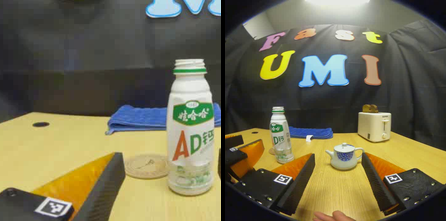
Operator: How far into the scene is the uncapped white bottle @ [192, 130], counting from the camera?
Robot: 22.2 cm.
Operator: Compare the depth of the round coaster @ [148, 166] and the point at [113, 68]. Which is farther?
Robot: The point at [113, 68].
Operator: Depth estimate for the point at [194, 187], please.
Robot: 25.4 cm.
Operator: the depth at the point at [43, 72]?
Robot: 72.9 cm.
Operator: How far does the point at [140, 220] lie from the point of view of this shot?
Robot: 23.1 cm.
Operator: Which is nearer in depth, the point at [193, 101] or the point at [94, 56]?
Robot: The point at [193, 101].
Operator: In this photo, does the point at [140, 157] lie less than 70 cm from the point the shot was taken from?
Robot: Yes.
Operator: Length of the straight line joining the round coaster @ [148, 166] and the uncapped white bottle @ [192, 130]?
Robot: 17.6 cm.
